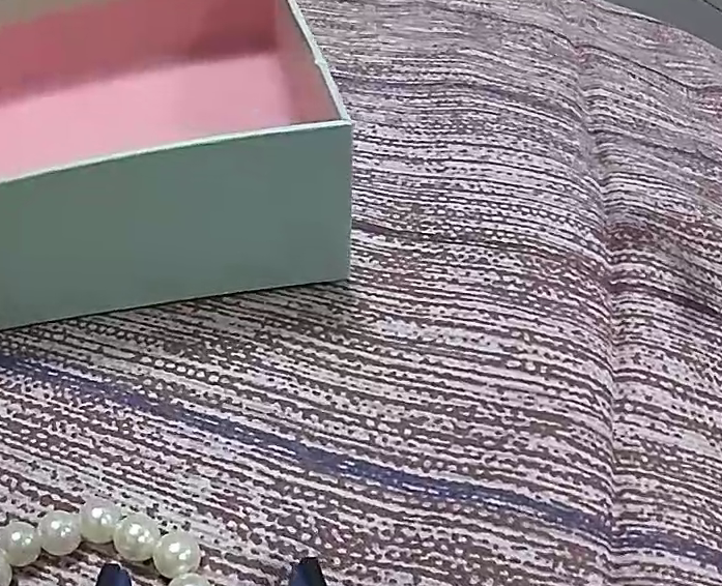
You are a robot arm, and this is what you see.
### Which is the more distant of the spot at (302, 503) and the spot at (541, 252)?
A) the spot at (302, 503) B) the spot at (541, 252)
B

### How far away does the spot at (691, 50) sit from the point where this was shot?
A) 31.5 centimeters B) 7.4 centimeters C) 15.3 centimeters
A

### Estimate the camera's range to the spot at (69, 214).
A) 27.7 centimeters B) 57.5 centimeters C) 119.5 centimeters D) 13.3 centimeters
D

